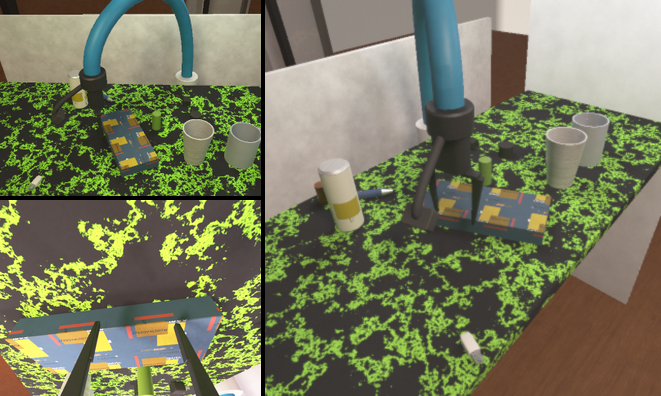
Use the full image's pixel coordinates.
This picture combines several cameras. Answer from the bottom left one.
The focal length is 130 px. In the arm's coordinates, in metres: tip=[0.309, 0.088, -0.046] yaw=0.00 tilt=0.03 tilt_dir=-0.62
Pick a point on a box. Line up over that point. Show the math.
Box: pixel (119, 334)
Going straight down, the gripper lands at: (135, 295)
Error right in the picture ≈ -0.017 m
Error up in the picture ≈ -0.031 m
Picture right, in the arm's axes = (cos(yaw), sin(yaw)) = (cos(0.00), sin(0.00)) = (1.000, 0.000)
Picture up, in the arm's axes = (-sin(yaw), cos(yaw)) = (0.000, 1.000)
Move = error right × picture right + error up × picture up = -0.017 × (1.000, 0.000) + (-0.031) × (0.000, 1.000) = (-0.017, -0.031) m
Goal = tip + move = (0.309, 0.088) + (-0.017, -0.031) = (0.292, 0.057) m
Length of the move = √((-0.017)² + (-0.031)²) = 0.035 m
Lined up already (within 0.02 m)? 0.035 ≥ 0.02, so no
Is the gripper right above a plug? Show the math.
Plug: pixel (178, 387)
Going straight down, the gripper lands at: (135, 295)
Error right in the picture ≈ 0.128 m
Error up in the picture ≈ -0.297 m
Picture right, in the arm's axes = (cos(yaw), sin(yaw)) = (cos(0.00), sin(0.00)) = (1.000, 0.000)
Picture up, in the arm's axes = (-sin(yaw), cos(yaw)) = (0.000, 1.000)
Move = error right × picture right + error up × picture up = 0.128 × (1.000, 0.000) + (-0.297) × (0.000, 1.000) = (0.128, -0.297) m
Goal = tip + move = (0.309, 0.088) + (0.128, -0.297) = (0.437, -0.209) m
Length of the move = √(0.128² + (-0.297)²) = 0.323 m
Lined up (within 0.02 m)? 0.323 ≥ 0.02, so no
